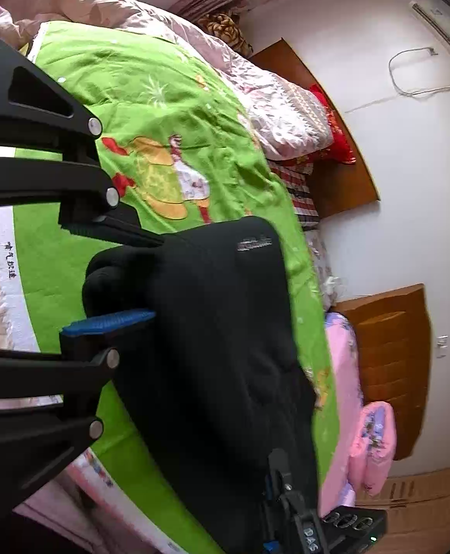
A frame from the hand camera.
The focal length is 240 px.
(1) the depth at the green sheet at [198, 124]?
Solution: 0.288 meters.
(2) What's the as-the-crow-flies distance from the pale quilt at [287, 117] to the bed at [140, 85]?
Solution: 1.024 meters.
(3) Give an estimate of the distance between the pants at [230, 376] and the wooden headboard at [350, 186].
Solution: 1.584 meters.
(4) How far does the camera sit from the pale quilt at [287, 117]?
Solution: 0.974 meters.
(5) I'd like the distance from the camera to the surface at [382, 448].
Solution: 0.948 meters.
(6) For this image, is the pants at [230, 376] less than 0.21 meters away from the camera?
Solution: Yes.
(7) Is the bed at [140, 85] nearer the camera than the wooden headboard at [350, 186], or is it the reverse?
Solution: The bed.
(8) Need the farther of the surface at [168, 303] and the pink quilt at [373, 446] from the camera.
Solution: The pink quilt at [373, 446].
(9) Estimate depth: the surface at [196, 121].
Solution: 0.283 meters.
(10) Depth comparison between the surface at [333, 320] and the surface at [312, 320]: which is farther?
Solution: The surface at [333, 320].
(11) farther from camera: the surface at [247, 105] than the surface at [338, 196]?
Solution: No.
